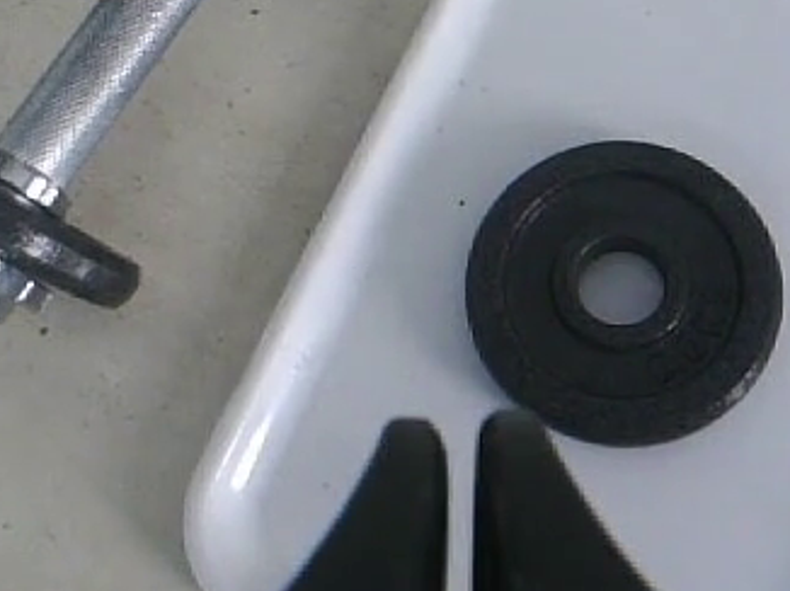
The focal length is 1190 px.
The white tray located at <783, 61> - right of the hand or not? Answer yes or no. Yes
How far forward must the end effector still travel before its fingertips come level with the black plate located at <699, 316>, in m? About 0.212 m along the axis.
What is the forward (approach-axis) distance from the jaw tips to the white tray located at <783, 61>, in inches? I'd say 11.0 in.
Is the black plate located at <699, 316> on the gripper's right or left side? I'm going with right.
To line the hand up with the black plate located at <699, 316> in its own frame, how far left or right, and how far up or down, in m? It's 0.072 m right and 0.087 m down in the gripper's frame.
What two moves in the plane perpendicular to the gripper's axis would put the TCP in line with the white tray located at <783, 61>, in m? To line the gripper up with the white tray located at <783, 61> in its own frame, it should move 0.108 m right and 0.028 m down.
